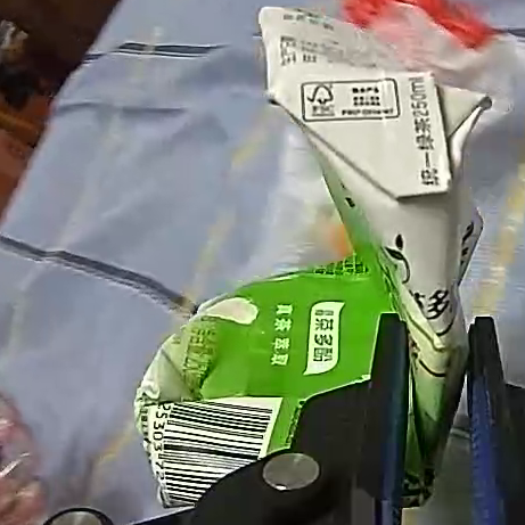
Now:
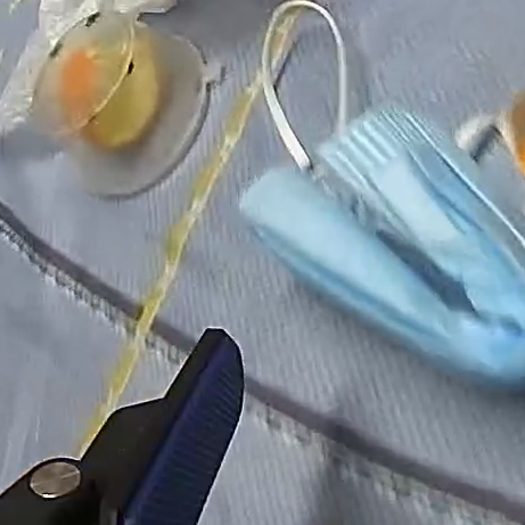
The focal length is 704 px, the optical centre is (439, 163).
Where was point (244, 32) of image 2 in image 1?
[490, 182]
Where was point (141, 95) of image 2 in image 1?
hidden
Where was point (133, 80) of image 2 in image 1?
hidden
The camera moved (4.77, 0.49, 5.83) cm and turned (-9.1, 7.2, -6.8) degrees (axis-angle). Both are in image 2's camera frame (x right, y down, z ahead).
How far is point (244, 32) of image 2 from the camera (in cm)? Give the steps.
In image 1: (490, 182)
Lens distortion: too large to triangulate
Depth ≈ 21.1 cm
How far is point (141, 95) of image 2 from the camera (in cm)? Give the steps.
In image 1: hidden, so can't triangulate
Depth ≈ 19.6 cm
